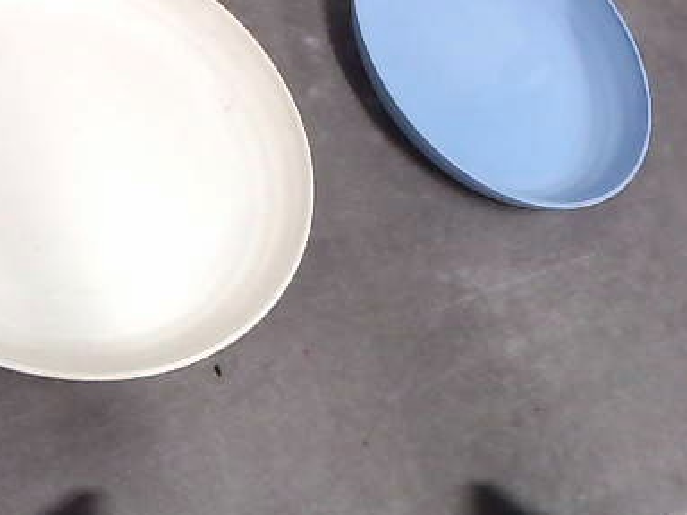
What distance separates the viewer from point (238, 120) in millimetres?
388

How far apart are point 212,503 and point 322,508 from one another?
50 mm

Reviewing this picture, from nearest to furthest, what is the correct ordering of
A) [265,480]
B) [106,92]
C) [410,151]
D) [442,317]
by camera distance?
[265,480] → [106,92] → [442,317] → [410,151]

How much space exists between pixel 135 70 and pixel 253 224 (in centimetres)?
9.0

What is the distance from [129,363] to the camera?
30.9 centimetres

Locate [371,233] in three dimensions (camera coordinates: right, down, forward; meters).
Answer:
(0.014, -0.012, 0.406)

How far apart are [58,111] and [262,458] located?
0.17 metres

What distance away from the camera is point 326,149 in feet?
1.36

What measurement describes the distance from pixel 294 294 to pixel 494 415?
4.60 inches

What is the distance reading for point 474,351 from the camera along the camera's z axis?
1.340ft

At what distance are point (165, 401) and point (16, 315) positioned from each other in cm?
6.7

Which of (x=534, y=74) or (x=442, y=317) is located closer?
(x=442, y=317)

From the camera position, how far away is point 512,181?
46.2cm

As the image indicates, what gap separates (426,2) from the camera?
0.48 metres

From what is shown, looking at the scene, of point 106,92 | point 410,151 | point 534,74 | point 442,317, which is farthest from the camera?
point 534,74

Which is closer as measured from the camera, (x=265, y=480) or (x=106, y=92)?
(x=265, y=480)

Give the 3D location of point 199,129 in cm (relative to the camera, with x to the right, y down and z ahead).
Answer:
(-6.7, -6.0, 37.9)

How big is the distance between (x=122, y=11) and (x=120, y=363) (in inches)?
6.71

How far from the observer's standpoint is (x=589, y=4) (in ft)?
1.78

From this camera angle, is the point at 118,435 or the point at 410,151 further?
the point at 410,151

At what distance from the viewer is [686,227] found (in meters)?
0.53

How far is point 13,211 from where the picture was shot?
32.2cm

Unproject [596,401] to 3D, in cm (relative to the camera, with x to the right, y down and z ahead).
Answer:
(13.3, 7.6, 43.4)
